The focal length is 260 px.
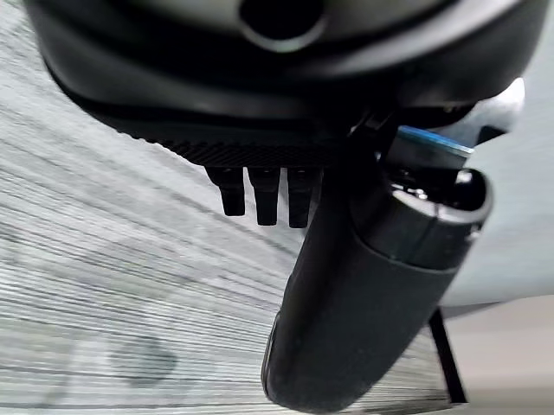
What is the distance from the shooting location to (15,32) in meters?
0.221

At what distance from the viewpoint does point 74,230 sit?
0.691 feet

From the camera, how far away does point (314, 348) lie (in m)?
0.069

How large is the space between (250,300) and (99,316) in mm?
152

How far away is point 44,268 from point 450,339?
35.37 inches

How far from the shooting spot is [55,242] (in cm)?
19.9

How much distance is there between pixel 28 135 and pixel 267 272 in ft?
0.879

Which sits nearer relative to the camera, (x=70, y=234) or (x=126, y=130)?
(x=126, y=130)

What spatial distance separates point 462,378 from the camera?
69.4cm

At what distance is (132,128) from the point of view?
58mm

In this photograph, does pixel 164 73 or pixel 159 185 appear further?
pixel 159 185

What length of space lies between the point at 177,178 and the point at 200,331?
0.167 meters

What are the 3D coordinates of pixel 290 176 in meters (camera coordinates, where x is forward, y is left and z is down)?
(0.105, 0.000, -0.017)

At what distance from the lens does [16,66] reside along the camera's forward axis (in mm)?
215

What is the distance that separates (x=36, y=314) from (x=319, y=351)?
214 millimetres

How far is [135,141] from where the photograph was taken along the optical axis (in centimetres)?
27.6

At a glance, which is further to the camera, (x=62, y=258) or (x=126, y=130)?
(x=62, y=258)

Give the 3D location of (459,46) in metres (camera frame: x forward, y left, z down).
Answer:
(0.041, -0.027, -0.027)

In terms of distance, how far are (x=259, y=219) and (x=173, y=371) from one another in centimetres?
17.7

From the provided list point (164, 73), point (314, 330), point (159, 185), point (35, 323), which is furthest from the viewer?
point (159, 185)

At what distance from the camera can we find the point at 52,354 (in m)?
0.177

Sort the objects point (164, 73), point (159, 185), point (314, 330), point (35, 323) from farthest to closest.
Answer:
point (159, 185)
point (35, 323)
point (314, 330)
point (164, 73)

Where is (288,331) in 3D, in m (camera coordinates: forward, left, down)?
(0.072, 0.000, 0.031)
